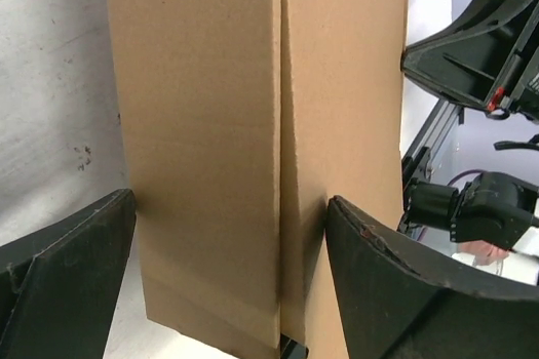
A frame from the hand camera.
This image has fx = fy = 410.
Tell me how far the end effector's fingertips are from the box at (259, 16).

68 mm

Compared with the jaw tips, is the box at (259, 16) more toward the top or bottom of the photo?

top

